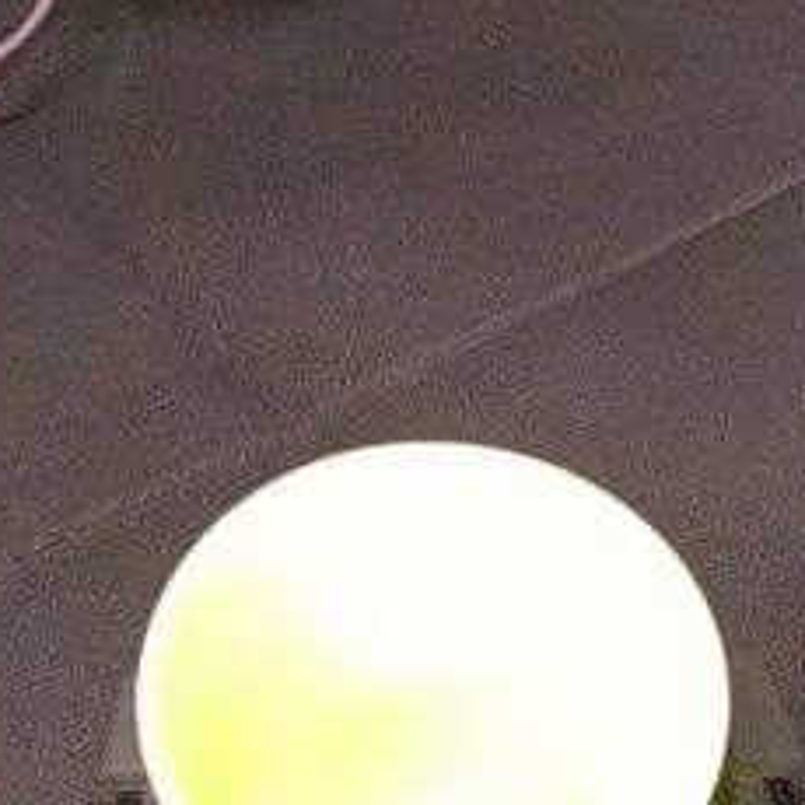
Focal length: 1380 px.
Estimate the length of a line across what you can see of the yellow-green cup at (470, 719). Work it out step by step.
Real size: about 6.4 cm
Endpoints: (142, 744), (725, 701)
Apparent size = sqrt((725 - 142)^2 + (744 - 701)^2) = 585 px
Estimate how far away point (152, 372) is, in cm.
30.0
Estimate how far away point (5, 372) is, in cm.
30.2
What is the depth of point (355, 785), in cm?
18.5
